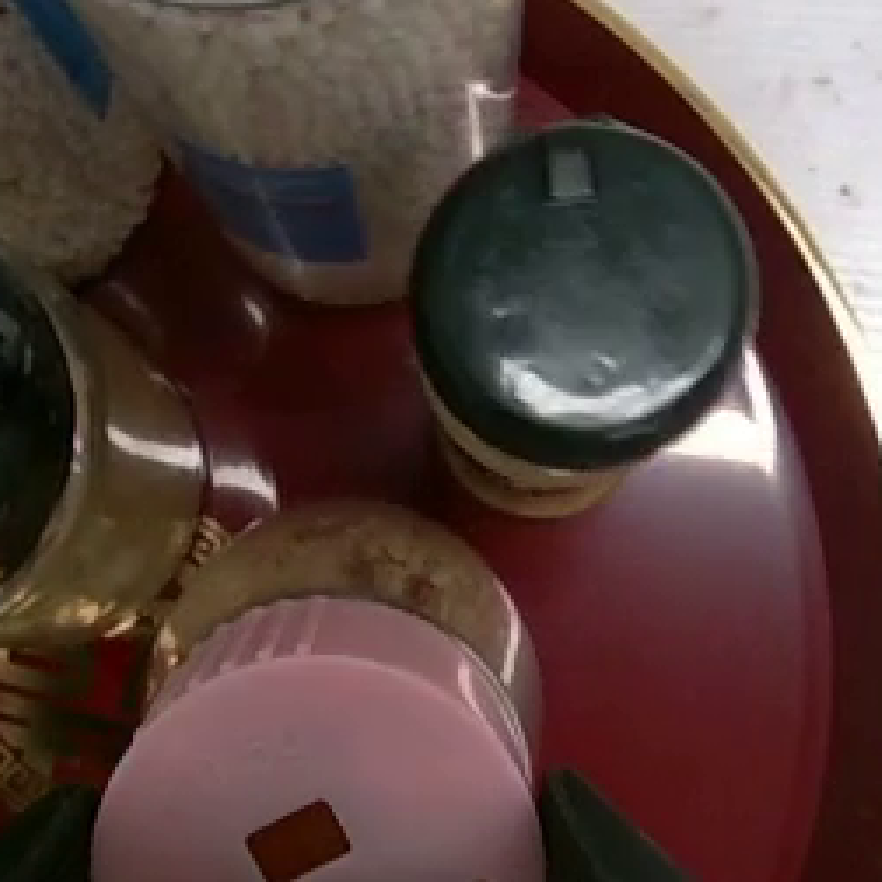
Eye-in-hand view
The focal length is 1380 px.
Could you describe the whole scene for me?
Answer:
A round, glossy red tray with a gold edge sits on a pale surface and holds a group of containers. There is one with a pink lid between the dark gripper fingers, a small one with a dark lid, a clear one with a dark top at the left, and see-through containers full of white granules at the back. Part of a gold pattern shows on the tray at the lower left.
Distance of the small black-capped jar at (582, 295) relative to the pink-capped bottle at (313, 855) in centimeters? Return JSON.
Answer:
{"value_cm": 7.2}
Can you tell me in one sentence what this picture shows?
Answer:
It shows several jars and containers standing on a shiny dark red tray with a gold rim, seen from above.
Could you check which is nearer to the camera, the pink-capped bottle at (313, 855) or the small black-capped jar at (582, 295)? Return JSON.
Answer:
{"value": "pink-capped bottle"}
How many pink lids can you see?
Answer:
There is one pink lid.
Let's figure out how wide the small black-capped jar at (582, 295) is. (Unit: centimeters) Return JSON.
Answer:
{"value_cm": 4.2}
